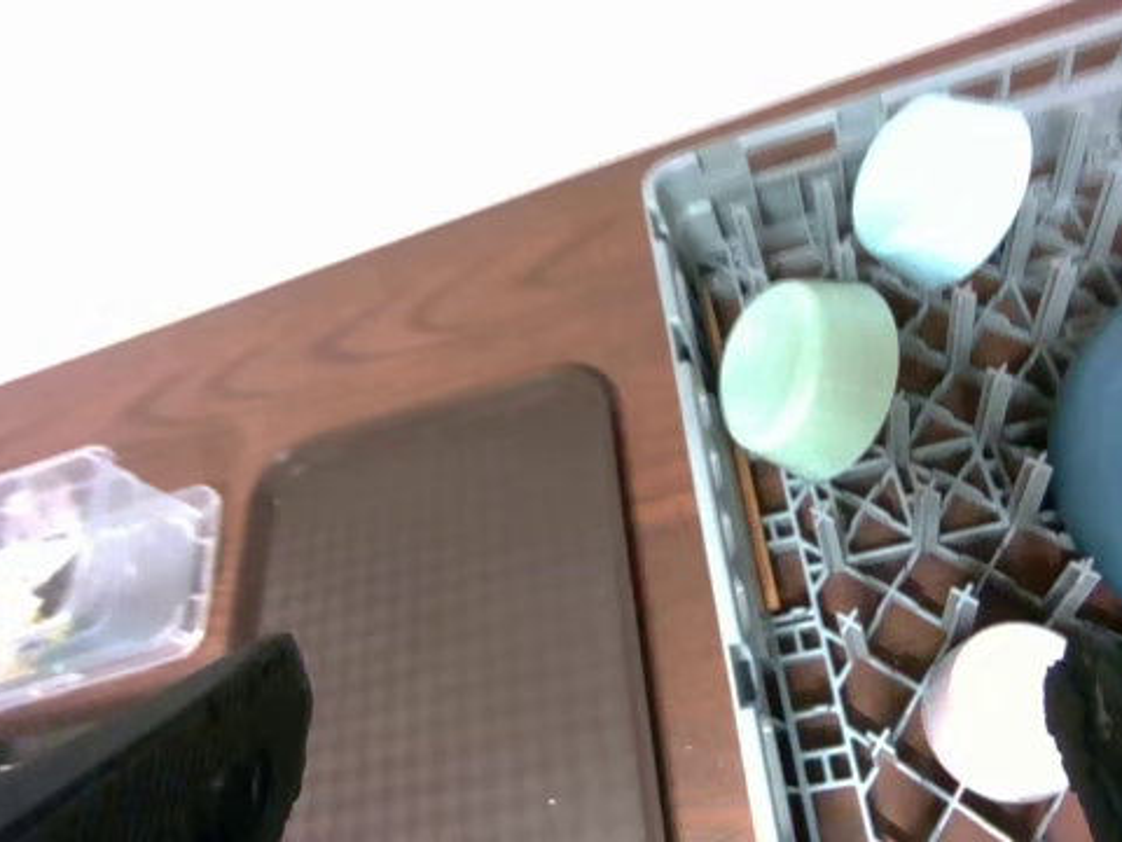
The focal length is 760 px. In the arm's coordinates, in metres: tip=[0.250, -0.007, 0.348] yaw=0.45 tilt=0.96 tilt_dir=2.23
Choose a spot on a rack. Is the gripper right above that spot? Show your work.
Rack: pixel (721, 501)
Spot straight below the gripper: (860, 802)
Offset right in the picture ~ -0.055 m
Offset up in the picture ~ 0.149 m
Picture right, in the arm's axes = (cos(yaw), sin(yaw)) = (cos(0.45), sin(0.45)) = (0.900, 0.435)
Picture up, in the arm's axes = (-sin(yaw), cos(yaw)) = (-0.435, 0.900)
Move = offset right * picture right + offset up * picture up = -0.055 * (0.900, 0.435) + 0.149 * (-0.435, 0.900) = (-0.114, 0.110) m
Target = tip + move = (0.250, -0.007) + (-0.114, 0.110) = (0.136, 0.103) m
Length of the move = sqrt((-0.114)**2 + 0.110**2) = 0.158 m
Lined up (within 0.02 m)? 0.158 >= 0.02, so no
